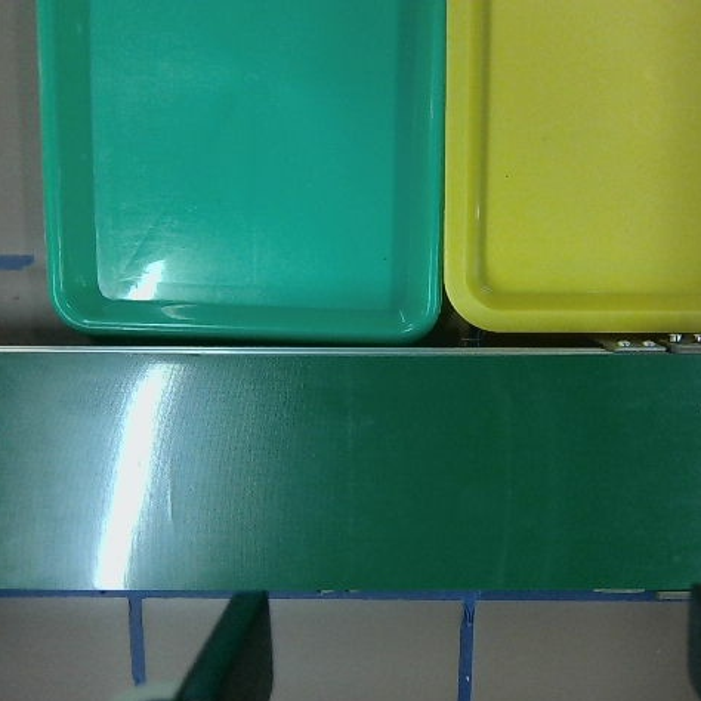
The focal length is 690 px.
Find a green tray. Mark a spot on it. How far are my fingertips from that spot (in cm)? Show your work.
Where the fingertips would meet: at (474, 602), depth ≈ 16.0 cm
Green tray: at (246, 148), depth ≈ 44.9 cm
Ahead = object depth - fingertip depth = 44.9 - 16.0 = 28.9 cm
Right of the fingertips ≈ -12.8 cm
Down from the fingertips ≈ -19.3 cm
Straight-line distance = sqrt(ahead^2 + right^2 + down^2) = sqrt(28.9^2 + (-12.8)^2 + (-19.3)^2) = 37.0 cm
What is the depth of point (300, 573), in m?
0.426
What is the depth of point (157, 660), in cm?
51.4
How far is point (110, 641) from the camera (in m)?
0.511
